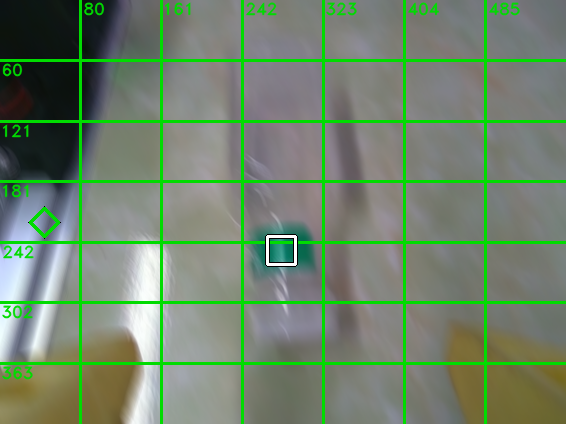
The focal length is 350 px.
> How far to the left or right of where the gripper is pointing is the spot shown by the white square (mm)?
left 4 mm
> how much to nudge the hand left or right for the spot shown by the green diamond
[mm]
left 149 mm
